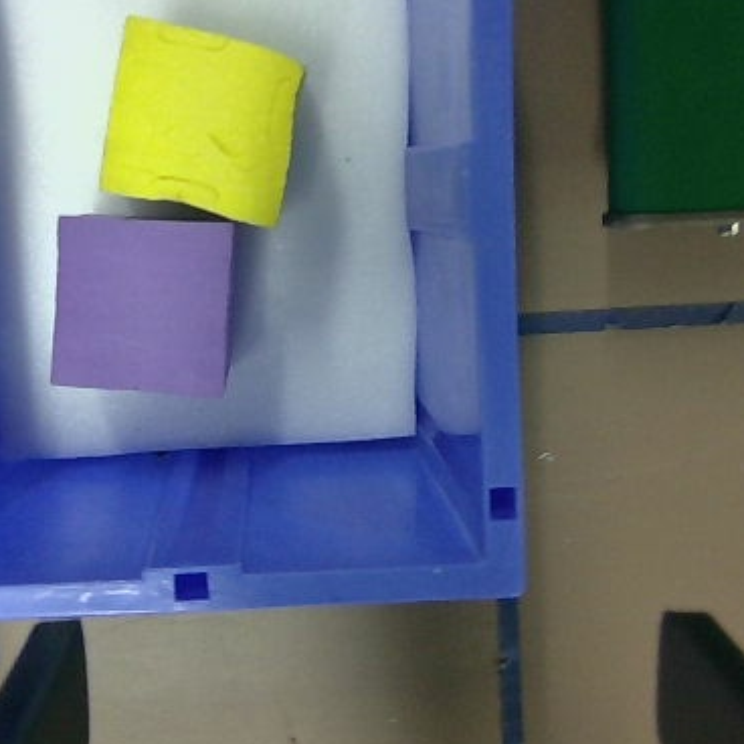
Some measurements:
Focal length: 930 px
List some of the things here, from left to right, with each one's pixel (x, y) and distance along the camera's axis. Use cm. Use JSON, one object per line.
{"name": "purple cube", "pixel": [144, 306], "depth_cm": 31.3}
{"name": "yellow block", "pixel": [203, 120], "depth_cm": 30.8}

